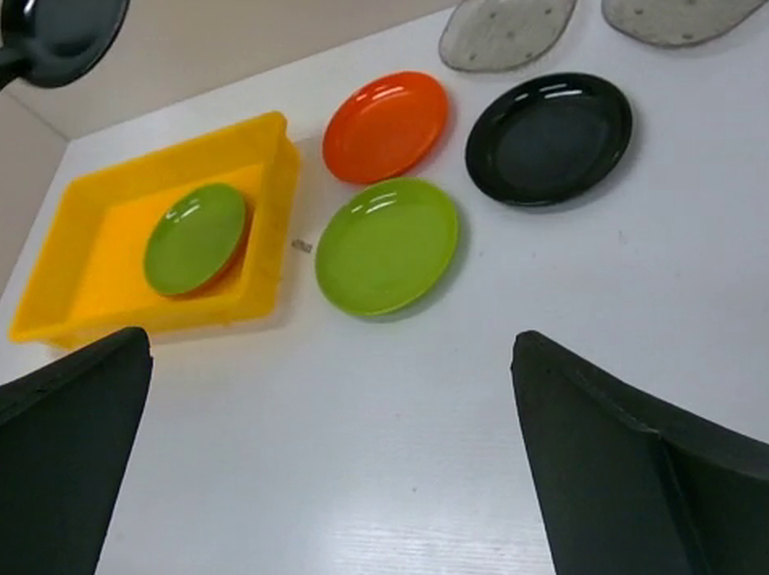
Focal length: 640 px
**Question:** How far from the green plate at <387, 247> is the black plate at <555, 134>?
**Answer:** 188 millimetres.

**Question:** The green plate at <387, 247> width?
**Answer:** 148 millimetres.

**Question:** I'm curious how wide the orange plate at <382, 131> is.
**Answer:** 150 millimetres.

